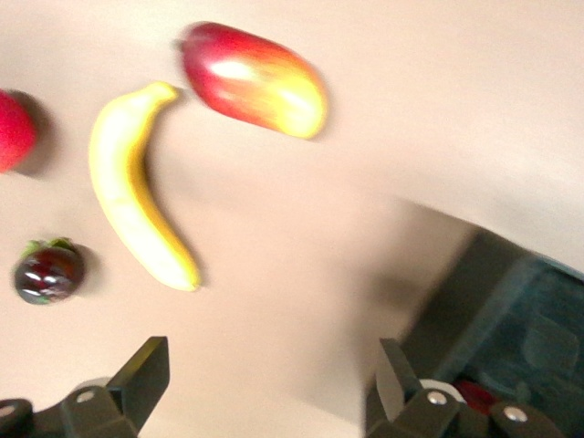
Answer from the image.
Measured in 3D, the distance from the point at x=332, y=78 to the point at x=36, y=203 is 324 millimetres.
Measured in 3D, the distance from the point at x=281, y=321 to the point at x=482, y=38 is 311 millimetres.
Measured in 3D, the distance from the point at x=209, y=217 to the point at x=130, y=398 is 240 millimetres.
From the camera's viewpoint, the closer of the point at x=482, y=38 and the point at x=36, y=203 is the point at x=482, y=38.
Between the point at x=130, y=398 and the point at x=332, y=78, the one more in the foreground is the point at x=130, y=398.
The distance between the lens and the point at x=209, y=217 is 347 millimetres.
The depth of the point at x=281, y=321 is 371 millimetres.
